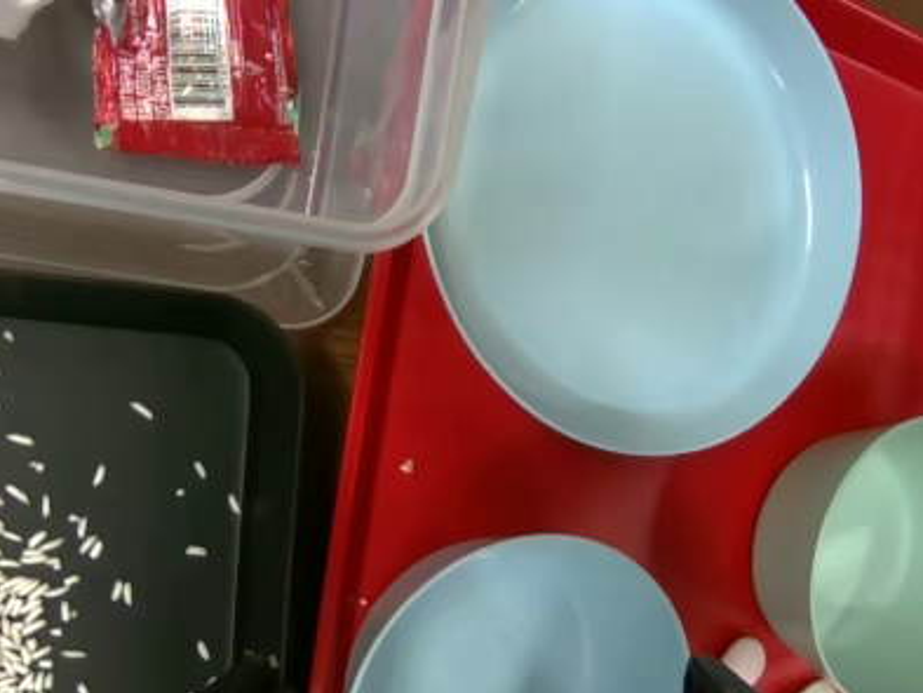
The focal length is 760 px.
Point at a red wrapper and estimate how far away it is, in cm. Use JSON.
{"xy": [196, 78], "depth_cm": 21.3}
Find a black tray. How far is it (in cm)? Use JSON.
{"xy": [174, 351], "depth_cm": 22.8}
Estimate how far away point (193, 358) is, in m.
0.23
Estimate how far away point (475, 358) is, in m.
0.27
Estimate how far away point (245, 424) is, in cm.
23.8
